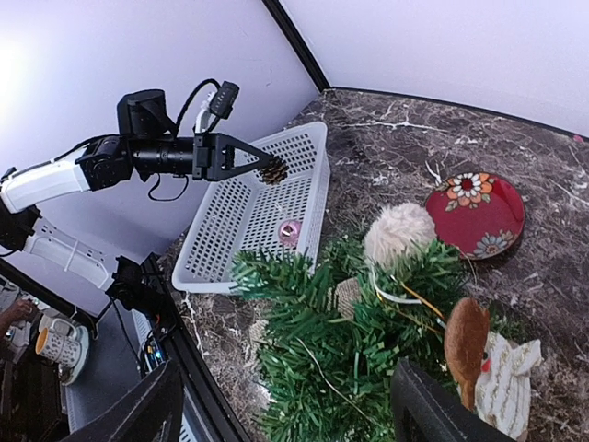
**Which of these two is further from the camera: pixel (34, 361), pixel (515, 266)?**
Pixel (34, 361), by depth.

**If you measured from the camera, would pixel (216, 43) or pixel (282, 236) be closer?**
Pixel (282, 236).

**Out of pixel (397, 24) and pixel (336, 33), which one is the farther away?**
Pixel (336, 33) sits farther back.

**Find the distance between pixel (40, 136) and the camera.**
Depth: 56.5 centimeters.

